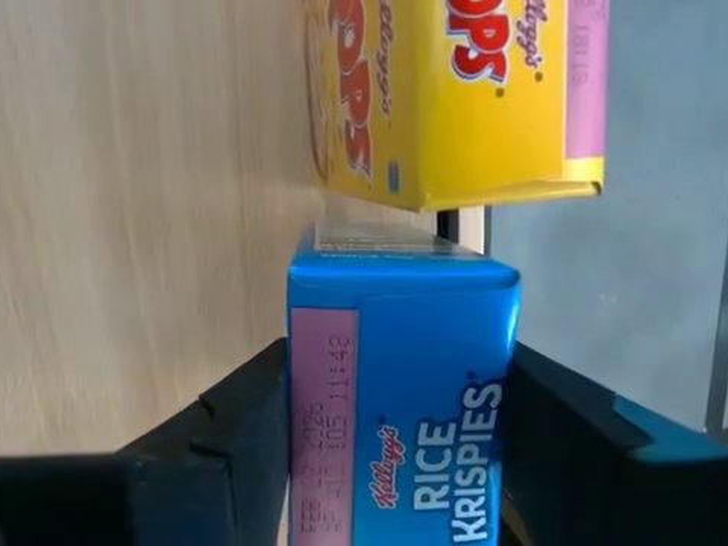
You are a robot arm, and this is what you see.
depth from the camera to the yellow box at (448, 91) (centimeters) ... 9.1
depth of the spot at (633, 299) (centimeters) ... 138.2
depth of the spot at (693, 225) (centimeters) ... 138.7
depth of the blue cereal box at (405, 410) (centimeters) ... 8.8
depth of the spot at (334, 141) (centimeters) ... 15.8
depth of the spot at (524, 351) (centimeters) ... 9.4
